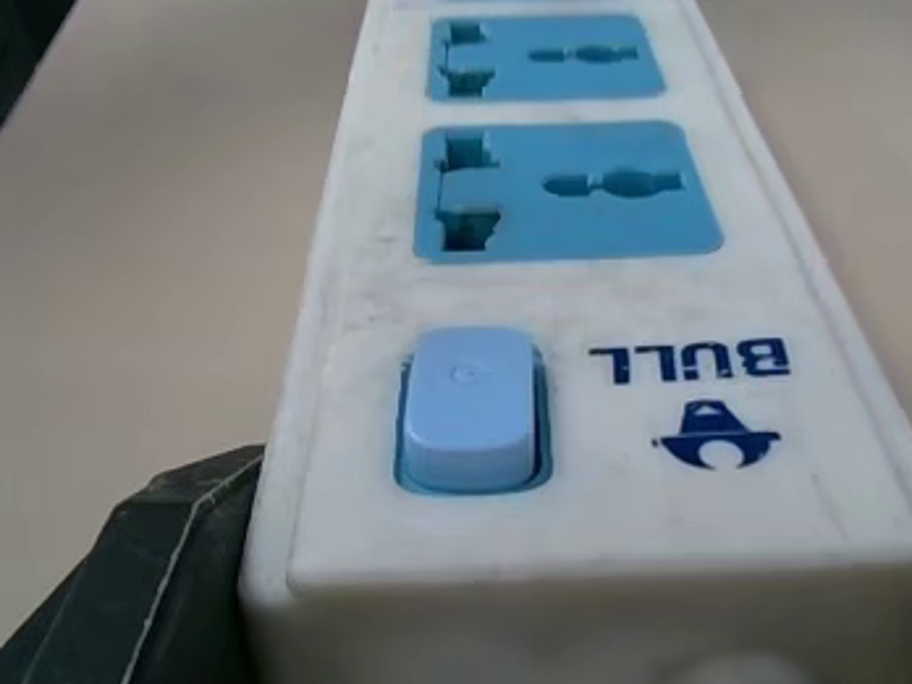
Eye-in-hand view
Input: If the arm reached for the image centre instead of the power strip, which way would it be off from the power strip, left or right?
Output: Left
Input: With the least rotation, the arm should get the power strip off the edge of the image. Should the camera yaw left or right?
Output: Left
